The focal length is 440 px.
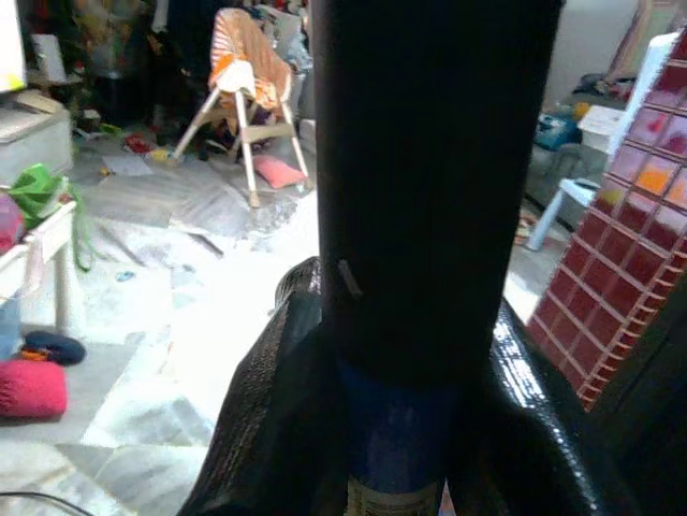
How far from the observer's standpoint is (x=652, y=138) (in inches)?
21.53

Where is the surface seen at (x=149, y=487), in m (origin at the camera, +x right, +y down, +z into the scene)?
(-0.391, 0.472, 0.875)

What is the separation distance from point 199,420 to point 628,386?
87.1 cm

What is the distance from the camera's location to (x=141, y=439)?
950 mm

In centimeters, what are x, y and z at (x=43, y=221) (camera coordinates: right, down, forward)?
(-62.7, -6.3, 90.8)

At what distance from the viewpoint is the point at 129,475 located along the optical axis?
882 millimetres

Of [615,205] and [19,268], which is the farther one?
[19,268]

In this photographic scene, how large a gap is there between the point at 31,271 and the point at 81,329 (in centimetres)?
34.7

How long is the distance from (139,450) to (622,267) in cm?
96.3

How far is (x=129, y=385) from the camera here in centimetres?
105.4

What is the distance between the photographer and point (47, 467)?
0.861 metres

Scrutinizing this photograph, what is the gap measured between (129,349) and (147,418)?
23.0 cm

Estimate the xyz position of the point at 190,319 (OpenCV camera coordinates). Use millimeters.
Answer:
(-460, 202, 1305)

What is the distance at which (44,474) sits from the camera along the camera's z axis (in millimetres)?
849

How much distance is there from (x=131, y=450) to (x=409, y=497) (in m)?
1.042

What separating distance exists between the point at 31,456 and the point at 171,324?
45.8 cm

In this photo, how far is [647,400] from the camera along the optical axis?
0.571 meters

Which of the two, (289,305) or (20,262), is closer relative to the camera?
(289,305)

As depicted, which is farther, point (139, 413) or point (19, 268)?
point (139, 413)

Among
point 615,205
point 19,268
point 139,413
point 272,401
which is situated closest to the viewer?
point 272,401

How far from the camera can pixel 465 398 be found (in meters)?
0.066

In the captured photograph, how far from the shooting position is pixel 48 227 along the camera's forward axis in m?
0.915

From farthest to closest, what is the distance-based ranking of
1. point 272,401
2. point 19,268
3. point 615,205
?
point 19,268 > point 615,205 > point 272,401
